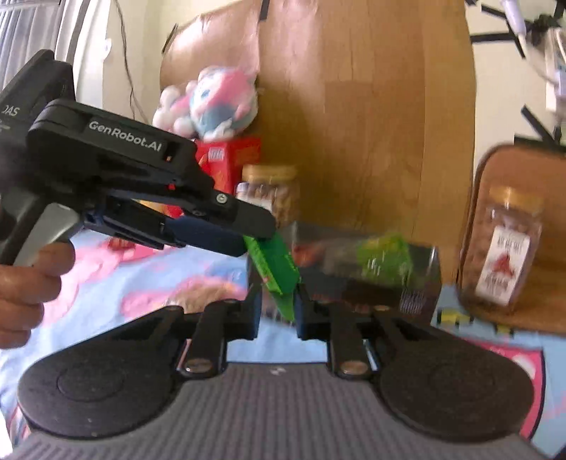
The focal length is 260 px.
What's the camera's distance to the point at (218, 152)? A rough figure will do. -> ~17 in.
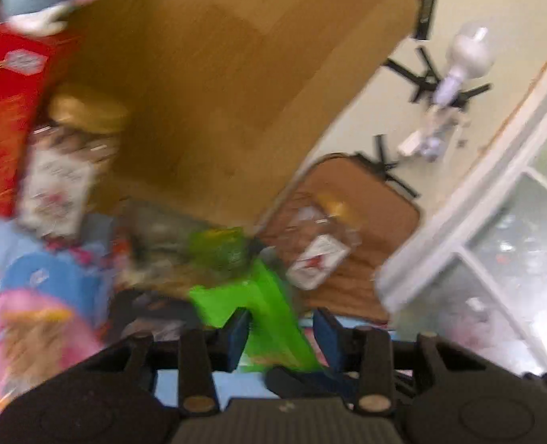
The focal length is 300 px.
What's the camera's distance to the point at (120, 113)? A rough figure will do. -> ~10 in.
